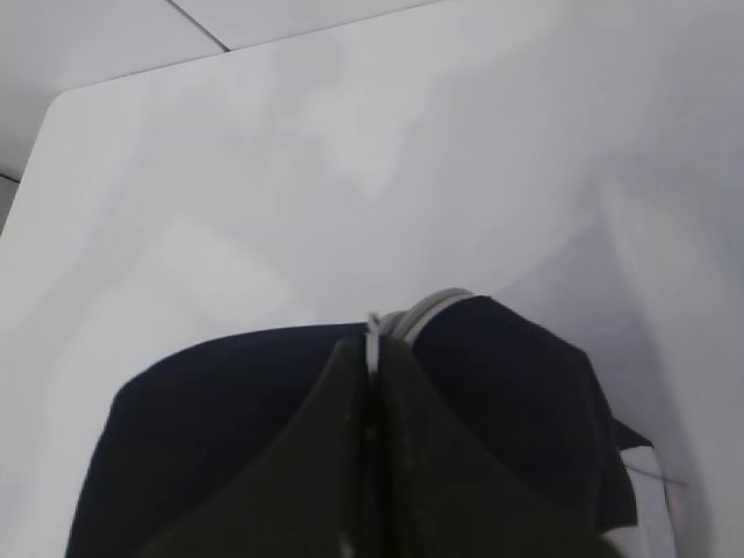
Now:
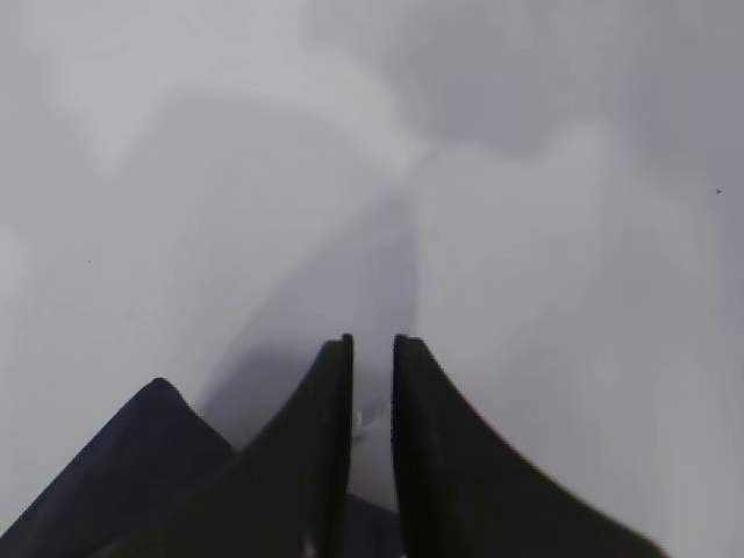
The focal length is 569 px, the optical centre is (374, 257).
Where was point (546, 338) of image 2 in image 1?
out of view
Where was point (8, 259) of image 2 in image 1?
[245, 320]
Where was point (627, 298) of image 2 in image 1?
out of view
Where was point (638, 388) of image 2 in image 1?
out of view
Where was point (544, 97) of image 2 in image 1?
out of view
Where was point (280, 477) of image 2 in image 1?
on the gripper
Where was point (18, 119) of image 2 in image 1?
[269, 210]
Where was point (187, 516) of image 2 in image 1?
on the gripper
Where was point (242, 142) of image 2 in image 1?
[469, 242]
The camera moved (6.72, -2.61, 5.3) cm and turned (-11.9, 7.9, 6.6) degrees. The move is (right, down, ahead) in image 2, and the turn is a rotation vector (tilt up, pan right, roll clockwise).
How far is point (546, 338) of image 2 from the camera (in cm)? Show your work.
In image 1: out of view, so can't triangulate
Depth by eye ~ 21.4 cm
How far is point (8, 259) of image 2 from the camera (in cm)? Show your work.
In image 1: (245, 320)
Lens distortion: small
With the camera's turn undone = (245, 320) rotated by (11.9, -7.9, -6.6) degrees = (162, 221)
Parallax in x = 162 - 8 = 154 px
Pixels from centre = 162 - 374 = -212 px
Depth = (focal length * move right - pixels from centre * move ahead) / parallax = (569 * 6.72 - (-212) * 5.3) / 154 = (3823.68 - (-1123.6)) / 154 = 4947.28 / 154 = 32.1 cm
